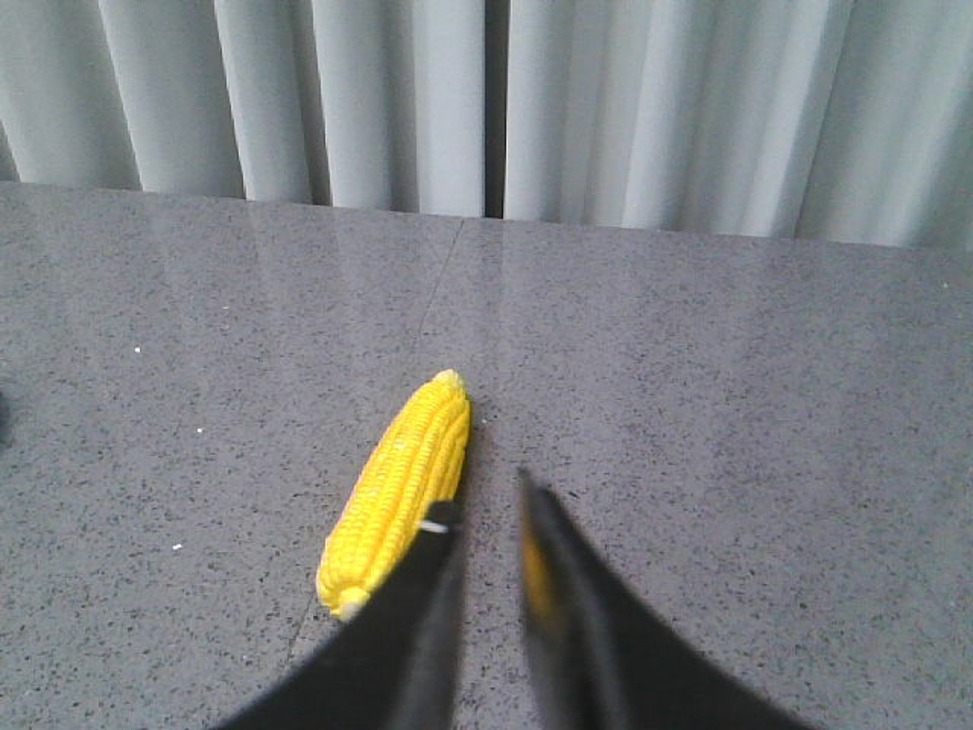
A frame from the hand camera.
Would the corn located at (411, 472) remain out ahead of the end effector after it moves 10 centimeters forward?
Yes.
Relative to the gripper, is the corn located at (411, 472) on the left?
Yes.
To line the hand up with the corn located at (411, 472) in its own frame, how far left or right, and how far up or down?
4.0 centimeters to the left, 11.8 centimeters down.
